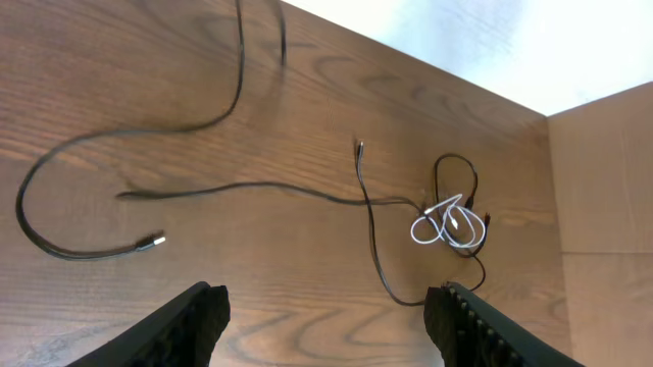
**left or right of the gripper, the small plug at pixel x=155, y=239? Answer in a sentence.**
To center on the small plug at pixel x=155, y=239, the arm must translate left.

**I need the approach-axis distance from the fingertips to the small plug at pixel x=155, y=239. Answer in a sentence.**
Measured along the approach axis, the fingertips are short of the small plug at pixel x=155, y=239 by 284 millimetres.

